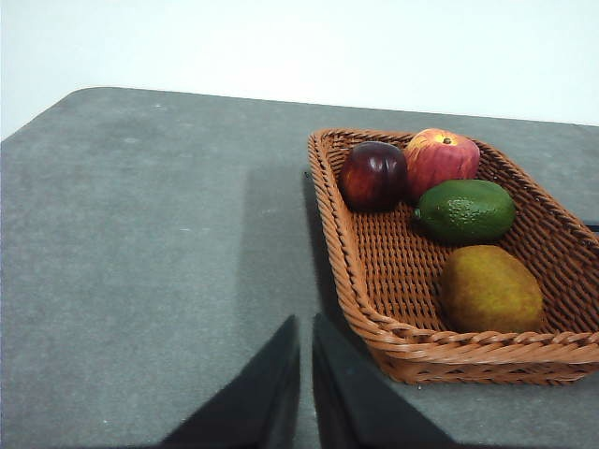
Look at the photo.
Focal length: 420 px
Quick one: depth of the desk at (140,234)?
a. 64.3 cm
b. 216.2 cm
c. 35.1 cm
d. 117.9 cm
c. 35.1 cm
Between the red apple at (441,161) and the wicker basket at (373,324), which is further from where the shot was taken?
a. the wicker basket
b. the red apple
b. the red apple
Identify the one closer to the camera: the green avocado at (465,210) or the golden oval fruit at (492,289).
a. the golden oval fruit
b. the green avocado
a. the golden oval fruit
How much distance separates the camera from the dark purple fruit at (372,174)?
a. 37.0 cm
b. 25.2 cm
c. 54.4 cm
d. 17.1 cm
a. 37.0 cm
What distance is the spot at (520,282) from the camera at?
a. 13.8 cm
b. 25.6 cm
b. 25.6 cm
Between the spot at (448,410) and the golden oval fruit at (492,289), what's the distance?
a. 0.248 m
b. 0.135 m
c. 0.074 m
c. 0.074 m
